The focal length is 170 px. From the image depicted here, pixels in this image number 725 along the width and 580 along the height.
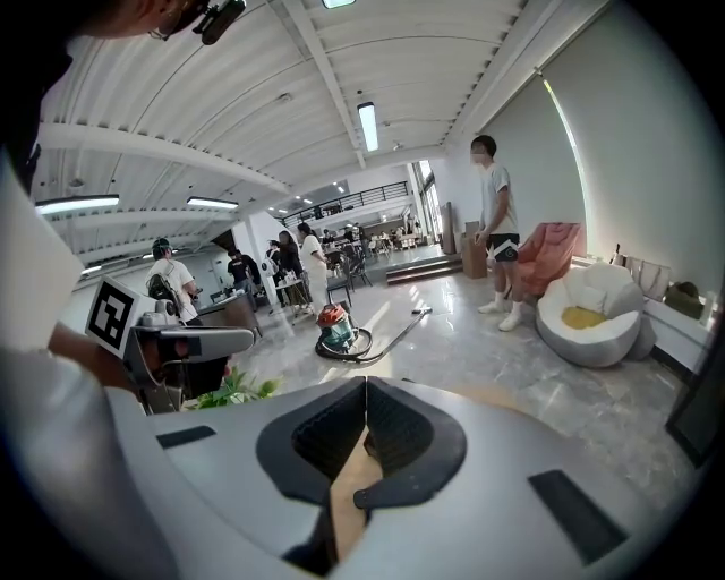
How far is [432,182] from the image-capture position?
4.107 metres

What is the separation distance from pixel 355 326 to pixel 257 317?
2861 millimetres

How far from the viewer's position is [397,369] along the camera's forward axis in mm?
1263

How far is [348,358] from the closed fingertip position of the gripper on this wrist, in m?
1.500

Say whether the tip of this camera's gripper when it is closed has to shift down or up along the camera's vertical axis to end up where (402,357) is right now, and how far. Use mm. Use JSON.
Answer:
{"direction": "down", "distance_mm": 508}

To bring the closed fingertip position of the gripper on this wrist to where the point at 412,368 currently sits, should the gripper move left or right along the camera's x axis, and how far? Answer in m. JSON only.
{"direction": "right", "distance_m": 0.381}

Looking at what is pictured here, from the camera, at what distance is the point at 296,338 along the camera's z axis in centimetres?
223.5

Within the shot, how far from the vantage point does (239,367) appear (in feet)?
5.721

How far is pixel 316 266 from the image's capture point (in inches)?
97.40

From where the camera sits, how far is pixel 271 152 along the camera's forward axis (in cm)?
211.2

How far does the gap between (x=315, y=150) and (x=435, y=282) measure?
3.255 m

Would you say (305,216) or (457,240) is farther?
(305,216)

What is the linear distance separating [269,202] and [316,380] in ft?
14.130

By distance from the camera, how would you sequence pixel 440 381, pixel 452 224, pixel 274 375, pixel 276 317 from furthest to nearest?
pixel 452 224 → pixel 276 317 → pixel 274 375 → pixel 440 381

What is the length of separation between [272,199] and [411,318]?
4229 millimetres

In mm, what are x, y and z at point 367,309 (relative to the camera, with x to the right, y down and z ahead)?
(48, 275, 2587)

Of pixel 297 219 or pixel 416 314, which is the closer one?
pixel 416 314

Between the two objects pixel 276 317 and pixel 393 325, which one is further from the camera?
pixel 276 317

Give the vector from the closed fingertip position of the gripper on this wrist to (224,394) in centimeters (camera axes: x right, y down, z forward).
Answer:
(-35.7, 21.6, 22.5)

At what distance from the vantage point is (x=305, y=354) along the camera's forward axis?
1.794 metres

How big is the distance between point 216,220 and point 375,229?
14.458 ft

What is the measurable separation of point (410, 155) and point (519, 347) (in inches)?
157.30

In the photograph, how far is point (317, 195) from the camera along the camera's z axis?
4.368 metres

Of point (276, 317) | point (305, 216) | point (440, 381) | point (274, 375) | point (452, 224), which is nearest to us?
point (440, 381)

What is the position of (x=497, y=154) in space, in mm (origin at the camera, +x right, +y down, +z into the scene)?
(2075, -2137, 1820)

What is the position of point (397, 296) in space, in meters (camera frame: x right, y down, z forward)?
(0.548, 0.075, 2.842)

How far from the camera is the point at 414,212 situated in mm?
4416
